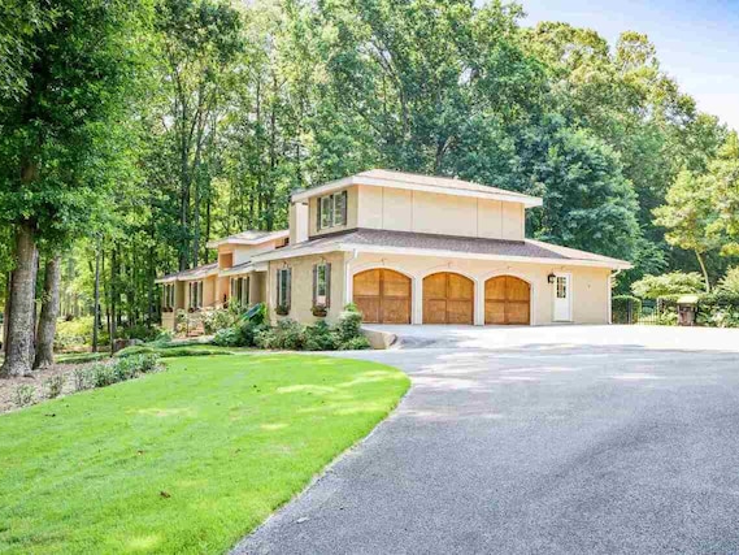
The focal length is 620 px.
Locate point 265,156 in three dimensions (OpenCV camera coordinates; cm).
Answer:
(-714, -830, 4214)

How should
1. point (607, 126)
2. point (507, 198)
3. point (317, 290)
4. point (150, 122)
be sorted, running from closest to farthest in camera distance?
point (317, 290) < point (507, 198) < point (150, 122) < point (607, 126)

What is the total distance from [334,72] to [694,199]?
2252 centimetres

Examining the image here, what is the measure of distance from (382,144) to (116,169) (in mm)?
28320

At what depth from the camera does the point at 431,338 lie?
16864 mm

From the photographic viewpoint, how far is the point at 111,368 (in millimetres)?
12419

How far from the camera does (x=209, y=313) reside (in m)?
28.0

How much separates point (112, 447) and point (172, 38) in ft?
101

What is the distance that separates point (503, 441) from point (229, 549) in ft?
9.90

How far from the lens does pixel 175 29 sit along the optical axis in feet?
100

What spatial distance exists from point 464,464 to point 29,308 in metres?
12.7

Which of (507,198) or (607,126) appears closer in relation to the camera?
(507,198)

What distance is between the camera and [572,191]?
120 feet

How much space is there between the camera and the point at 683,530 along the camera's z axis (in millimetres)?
3872

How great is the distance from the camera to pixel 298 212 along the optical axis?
1083 inches

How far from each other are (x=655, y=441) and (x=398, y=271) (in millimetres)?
15957

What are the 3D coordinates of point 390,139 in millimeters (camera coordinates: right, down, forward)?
(1400, -9352, 41896)

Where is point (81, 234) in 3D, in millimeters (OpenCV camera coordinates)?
(-6883, -1023, 14525)

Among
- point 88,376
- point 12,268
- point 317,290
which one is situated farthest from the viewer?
point 317,290

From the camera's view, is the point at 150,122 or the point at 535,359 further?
the point at 150,122

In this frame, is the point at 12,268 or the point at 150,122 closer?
the point at 12,268

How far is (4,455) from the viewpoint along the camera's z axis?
240 inches

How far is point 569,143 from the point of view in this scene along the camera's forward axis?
36355 mm
